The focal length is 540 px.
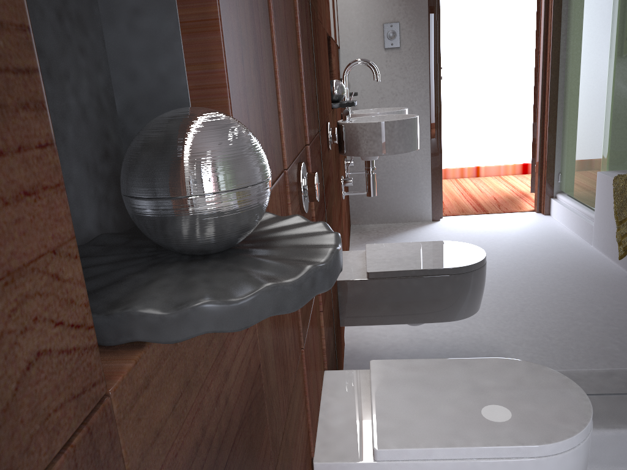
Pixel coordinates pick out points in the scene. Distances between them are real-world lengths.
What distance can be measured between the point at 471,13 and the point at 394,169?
43 centimetres

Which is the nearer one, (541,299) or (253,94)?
(253,94)

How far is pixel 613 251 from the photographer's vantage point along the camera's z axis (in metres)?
1.48

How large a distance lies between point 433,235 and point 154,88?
3.60ft

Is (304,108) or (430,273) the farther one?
(430,273)

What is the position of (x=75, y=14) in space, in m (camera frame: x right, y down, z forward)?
(-0.21, -0.19, 0.47)

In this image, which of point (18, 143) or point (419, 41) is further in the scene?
point (419, 41)

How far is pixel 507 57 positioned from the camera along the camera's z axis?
4.46 feet

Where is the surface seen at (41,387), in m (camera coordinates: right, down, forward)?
(-0.10, 0.06, 0.21)

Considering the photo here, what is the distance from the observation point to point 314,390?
1.08 meters

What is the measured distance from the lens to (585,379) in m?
1.59

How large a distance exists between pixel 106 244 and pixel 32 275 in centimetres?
24

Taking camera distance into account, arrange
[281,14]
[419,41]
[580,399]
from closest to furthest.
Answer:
[281,14]
[580,399]
[419,41]

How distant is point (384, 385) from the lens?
118cm

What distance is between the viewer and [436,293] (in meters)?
1.55

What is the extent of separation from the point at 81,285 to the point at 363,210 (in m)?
1.29

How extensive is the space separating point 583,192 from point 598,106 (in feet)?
0.73

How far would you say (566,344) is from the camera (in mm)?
1563

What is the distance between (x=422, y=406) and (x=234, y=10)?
844 millimetres

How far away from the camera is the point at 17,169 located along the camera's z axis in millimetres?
199

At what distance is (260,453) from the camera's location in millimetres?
580

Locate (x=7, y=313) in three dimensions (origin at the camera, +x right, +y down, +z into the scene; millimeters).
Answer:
(-107, 27, 189)

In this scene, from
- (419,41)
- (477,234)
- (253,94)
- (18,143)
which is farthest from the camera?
(477,234)
